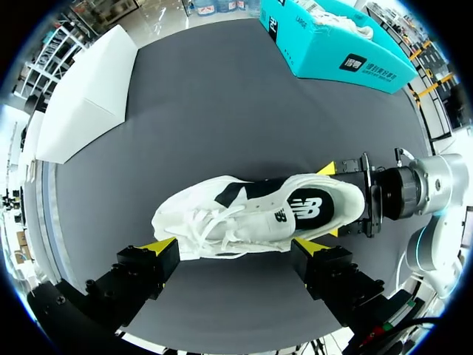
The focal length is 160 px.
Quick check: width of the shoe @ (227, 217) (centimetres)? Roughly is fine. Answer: Roughly 8 centimetres.
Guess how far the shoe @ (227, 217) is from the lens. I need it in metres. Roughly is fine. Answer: About 0.17 metres from the camera.
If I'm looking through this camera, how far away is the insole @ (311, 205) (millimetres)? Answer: About 205 millimetres.
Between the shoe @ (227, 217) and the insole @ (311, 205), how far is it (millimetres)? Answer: Best guess: 123 millimetres.
